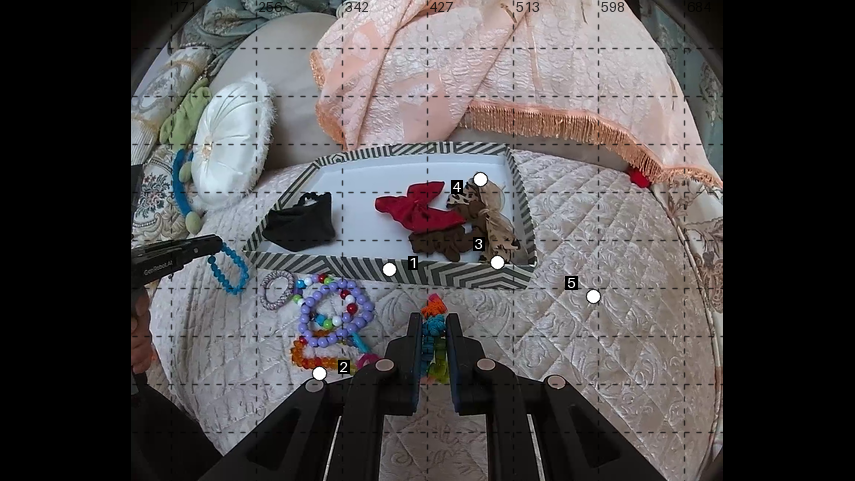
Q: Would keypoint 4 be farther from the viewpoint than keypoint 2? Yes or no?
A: Yes
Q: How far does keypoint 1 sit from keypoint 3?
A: Approximately 3.5 in
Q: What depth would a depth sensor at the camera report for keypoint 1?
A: Approximately 7.5 in
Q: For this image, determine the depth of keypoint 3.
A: Approximately 6.8 in
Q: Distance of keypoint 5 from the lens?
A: Approximately 6.7 in
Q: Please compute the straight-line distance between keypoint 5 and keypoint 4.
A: Approximately 6.6 in
